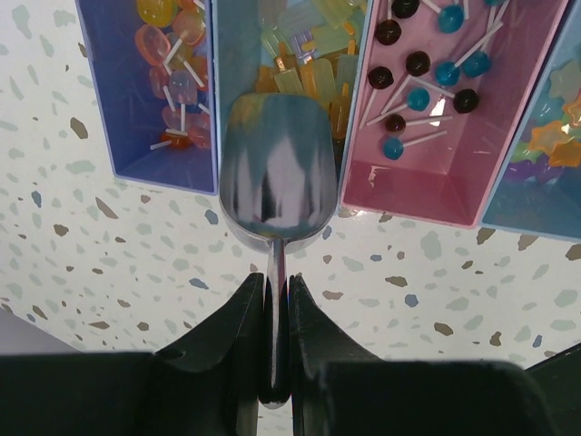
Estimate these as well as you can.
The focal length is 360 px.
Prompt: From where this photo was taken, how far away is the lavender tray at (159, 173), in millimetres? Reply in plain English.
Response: The lavender tray at (159, 173) is at a depth of 239 millimetres.

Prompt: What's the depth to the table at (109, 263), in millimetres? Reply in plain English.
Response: The table at (109, 263) appears at a camera distance of 384 millimetres.

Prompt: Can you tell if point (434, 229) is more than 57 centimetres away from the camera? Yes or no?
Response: no

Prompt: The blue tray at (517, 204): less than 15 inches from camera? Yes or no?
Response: yes

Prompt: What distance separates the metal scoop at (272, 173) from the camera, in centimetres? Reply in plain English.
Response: The metal scoop at (272, 173) appears at a camera distance of 13.2 centimetres.

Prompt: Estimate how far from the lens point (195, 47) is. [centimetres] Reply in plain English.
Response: From the viewpoint of this photo, point (195, 47) is 23.2 centimetres away.

